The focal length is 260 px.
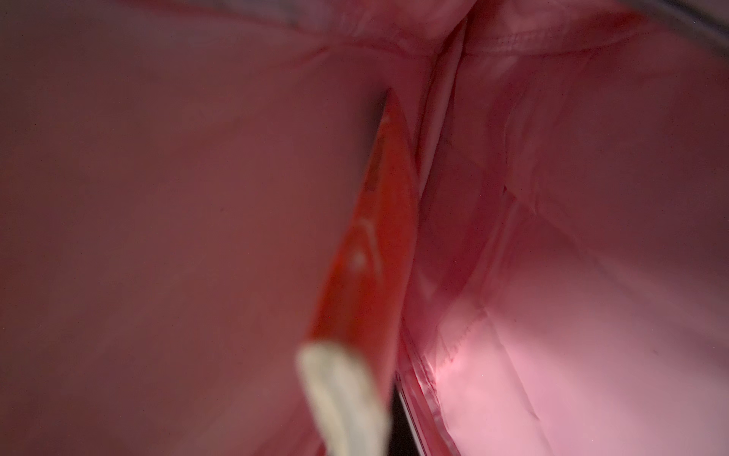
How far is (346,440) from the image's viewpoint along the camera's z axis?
0.216ft

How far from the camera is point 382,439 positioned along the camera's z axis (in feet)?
0.23

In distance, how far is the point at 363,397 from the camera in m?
0.07

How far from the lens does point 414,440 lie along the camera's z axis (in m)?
0.11

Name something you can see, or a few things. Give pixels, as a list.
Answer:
- booklet [370, 236]

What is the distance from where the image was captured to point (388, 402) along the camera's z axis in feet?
0.25
